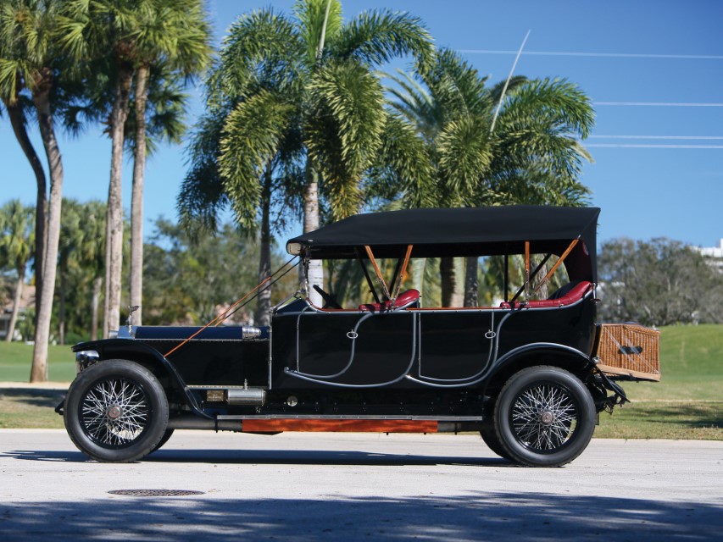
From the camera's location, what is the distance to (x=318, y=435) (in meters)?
16.5

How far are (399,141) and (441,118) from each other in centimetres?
474

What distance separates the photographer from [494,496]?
7.81 m

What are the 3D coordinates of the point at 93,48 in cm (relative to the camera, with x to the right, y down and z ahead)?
(-605, -502, 2358)

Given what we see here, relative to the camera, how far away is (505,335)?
9.90m

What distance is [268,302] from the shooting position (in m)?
23.0

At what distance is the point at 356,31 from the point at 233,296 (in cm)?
4765

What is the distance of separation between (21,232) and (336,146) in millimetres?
50851

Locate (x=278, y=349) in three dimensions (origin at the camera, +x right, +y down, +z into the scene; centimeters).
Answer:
(-80, 75, 1001)

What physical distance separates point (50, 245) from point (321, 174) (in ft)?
29.8

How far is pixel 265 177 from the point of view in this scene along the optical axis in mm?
22609

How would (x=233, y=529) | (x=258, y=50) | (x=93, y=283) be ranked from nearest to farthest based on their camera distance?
1. (x=233, y=529)
2. (x=258, y=50)
3. (x=93, y=283)

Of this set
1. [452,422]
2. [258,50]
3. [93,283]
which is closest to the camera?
[452,422]

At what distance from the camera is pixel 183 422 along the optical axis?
33.0 feet

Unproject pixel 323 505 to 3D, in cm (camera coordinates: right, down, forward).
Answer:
(-27, 164, 729)

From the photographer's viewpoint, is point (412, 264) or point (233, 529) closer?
point (233, 529)

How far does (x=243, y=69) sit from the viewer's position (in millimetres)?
21172

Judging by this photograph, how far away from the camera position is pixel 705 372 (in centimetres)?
4259

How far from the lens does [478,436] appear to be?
16219mm

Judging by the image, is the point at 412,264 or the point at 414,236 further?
the point at 412,264

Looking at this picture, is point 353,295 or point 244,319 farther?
point 244,319

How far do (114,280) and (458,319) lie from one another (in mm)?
15441

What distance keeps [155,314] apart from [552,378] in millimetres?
62054
